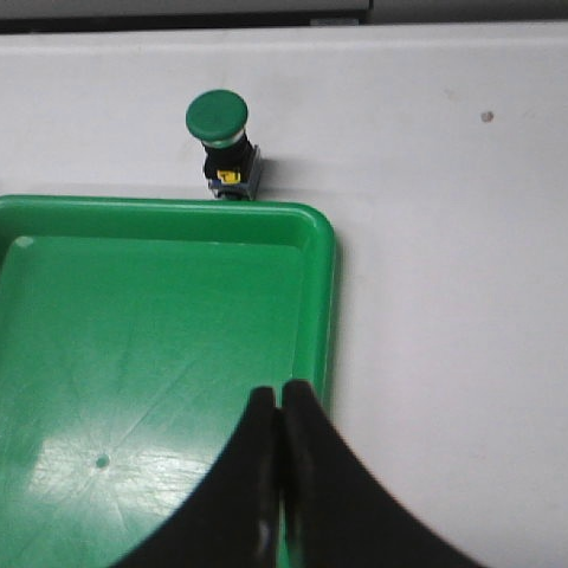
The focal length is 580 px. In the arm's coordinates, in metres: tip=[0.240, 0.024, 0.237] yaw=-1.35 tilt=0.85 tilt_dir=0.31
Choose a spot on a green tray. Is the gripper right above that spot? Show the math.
Green tray: pixel (109, 330)
Where the gripper would land: (335, 526)
Error right in the picture ≈ -0.138 m
Error up in the picture ≈ 0.118 m
Picture right, in the arm's axes = (cos(yaw), sin(yaw)) = (cos(-1.35), sin(-1.35)) = (0.219, -0.976)
Picture up, in the arm's axes = (-sin(yaw), cos(yaw)) = (0.976, 0.219)
Move = error right × picture right + error up × picture up = -0.138 × (0.219, -0.976) + 0.118 × (0.976, 0.219) = (0.085, 0.161) m
Goal = tip + move = (0.240, 0.024) + (0.085, 0.161) = (0.325, 0.185) m
Distance to move = √(0.085² + 0.161²) = 0.182 m
Lined up (within 0.02 m)? 0.182 ≥ 0.02, so no
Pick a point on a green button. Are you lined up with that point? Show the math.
Green button: pixel (217, 115)
Where the gripper would land: (335, 526)
Error right in the picture ≈ -0.054 m
Error up in the picture ≈ 0.220 m
Picture right, in the arm's axes = (cos(yaw), sin(yaw)) = (cos(-1.35), sin(-1.35)) = (0.219, -0.976)
Picture up, in the arm's axes = (-sin(yaw), cos(yaw)) = (0.976, 0.219)
Move = error right × picture right + error up × picture up = -0.054 × (0.219, -0.976) + 0.220 × (0.976, 0.219) = (0.203, 0.101) m
Goal = tip + move = (0.240, 0.024) + (0.203, 0.101) = (0.443, 0.125) m
Distance to move = √(0.203² + 0.101²) = 0.227 m
Lined up (within 0.02 m)? 0.227 ≥ 0.02, so no
